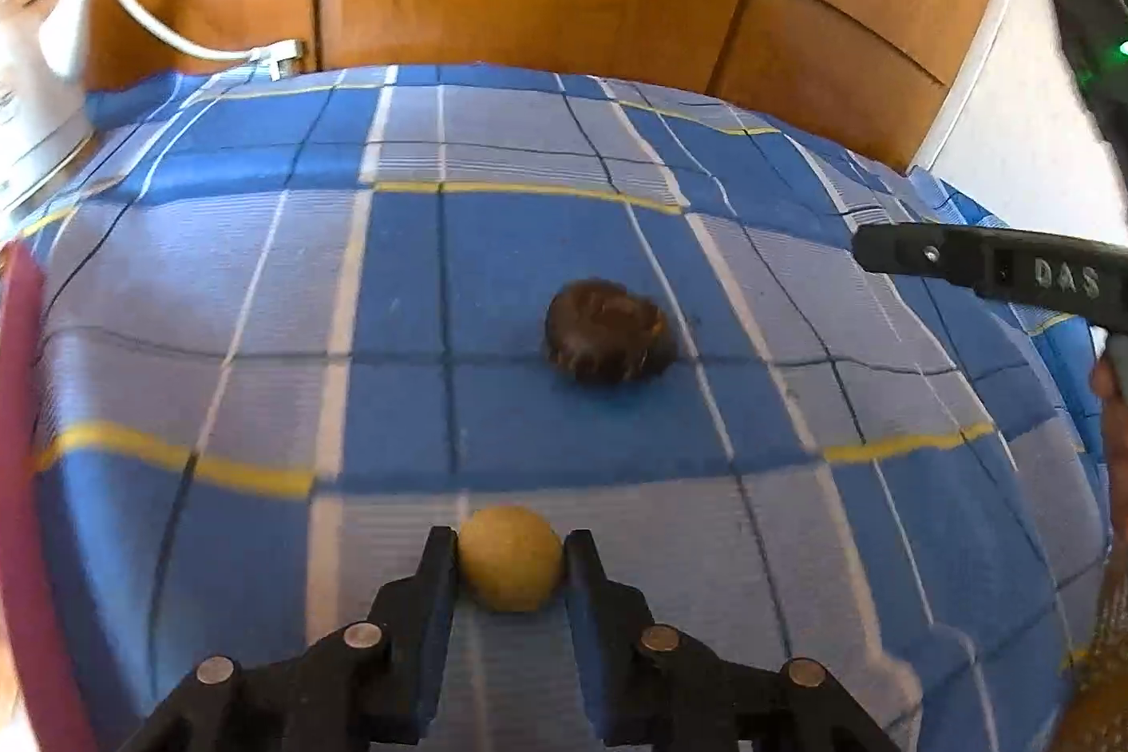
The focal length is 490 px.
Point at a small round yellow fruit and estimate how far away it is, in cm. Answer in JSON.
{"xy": [509, 551], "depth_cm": 10.3}
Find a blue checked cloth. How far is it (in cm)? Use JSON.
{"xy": [301, 284], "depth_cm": 17.3}
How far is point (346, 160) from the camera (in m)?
0.226
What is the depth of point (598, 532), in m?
0.136
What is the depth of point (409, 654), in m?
0.072
